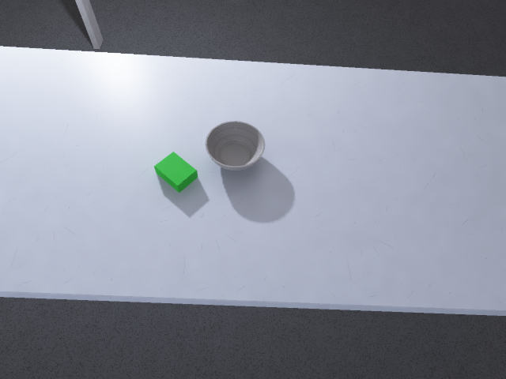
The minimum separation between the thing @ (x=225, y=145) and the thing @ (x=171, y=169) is 3.4 centimetres.
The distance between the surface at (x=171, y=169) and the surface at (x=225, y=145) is 12.4 centimetres.
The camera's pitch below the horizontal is 58°.
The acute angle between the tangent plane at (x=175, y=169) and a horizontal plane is 0°.
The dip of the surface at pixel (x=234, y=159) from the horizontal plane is 0°.
